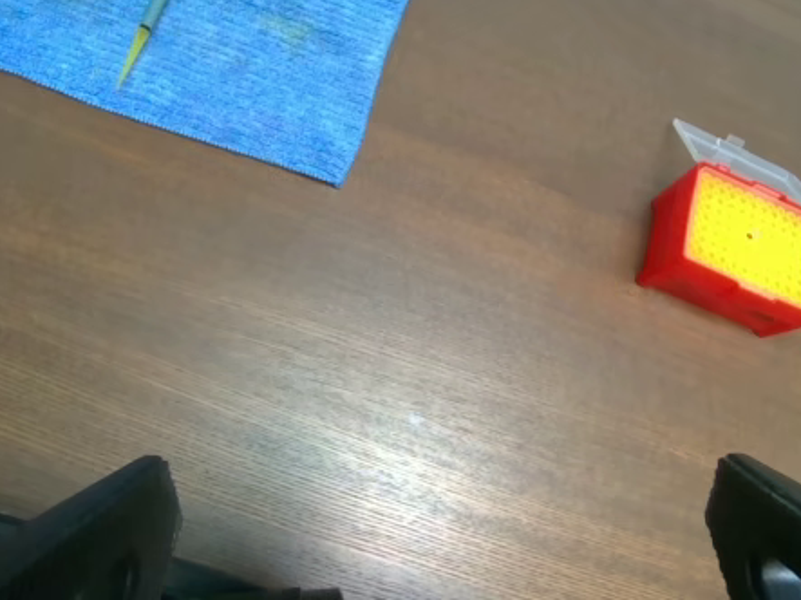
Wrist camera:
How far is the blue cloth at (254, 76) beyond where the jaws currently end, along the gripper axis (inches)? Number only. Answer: 14
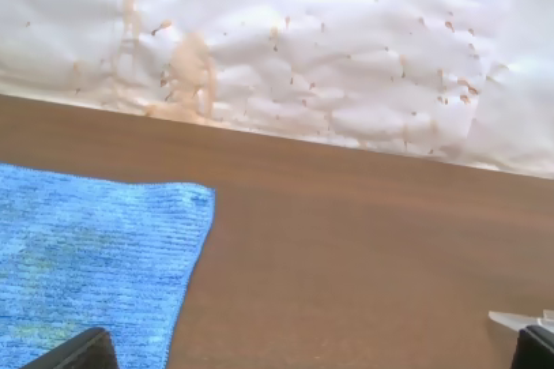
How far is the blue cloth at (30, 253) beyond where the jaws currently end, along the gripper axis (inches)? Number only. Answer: 8
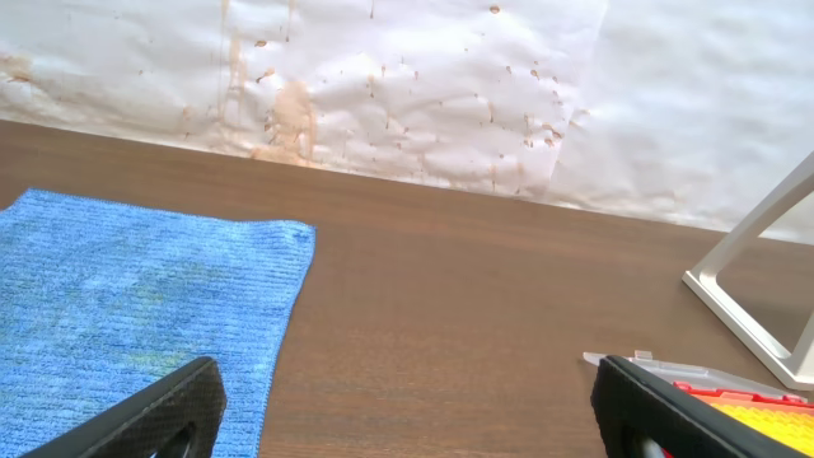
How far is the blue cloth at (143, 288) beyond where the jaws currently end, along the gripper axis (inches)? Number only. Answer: 8
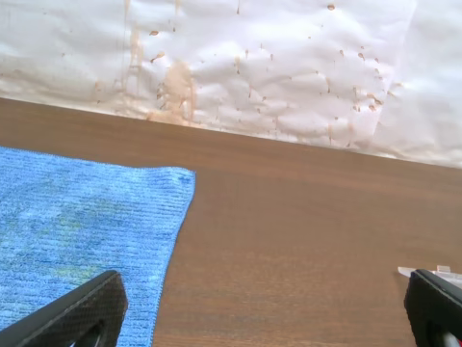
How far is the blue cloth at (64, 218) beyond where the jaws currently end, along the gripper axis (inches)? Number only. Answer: 8
